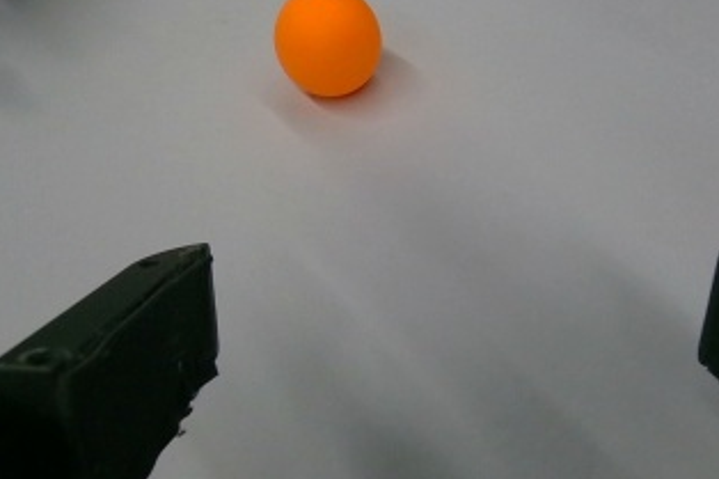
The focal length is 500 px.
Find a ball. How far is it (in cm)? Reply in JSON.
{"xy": [328, 42], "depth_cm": 17.4}
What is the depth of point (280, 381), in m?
0.14
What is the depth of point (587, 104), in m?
0.19
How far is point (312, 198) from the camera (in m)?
0.17
